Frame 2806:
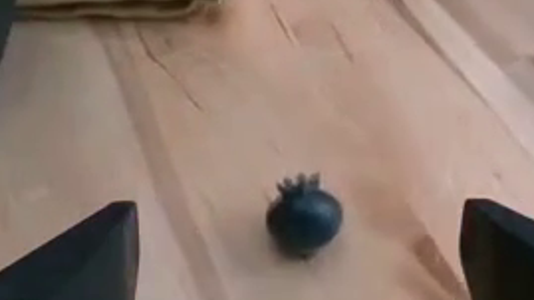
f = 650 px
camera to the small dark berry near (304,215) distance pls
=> 0.126 m
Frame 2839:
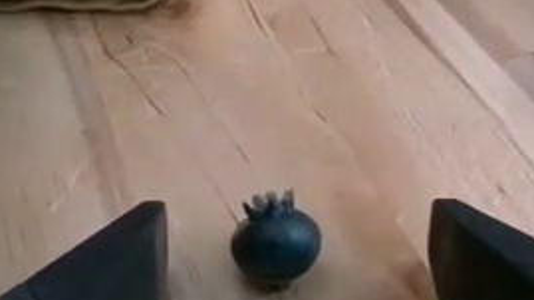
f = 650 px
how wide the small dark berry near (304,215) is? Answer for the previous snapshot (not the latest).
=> 0.015 m
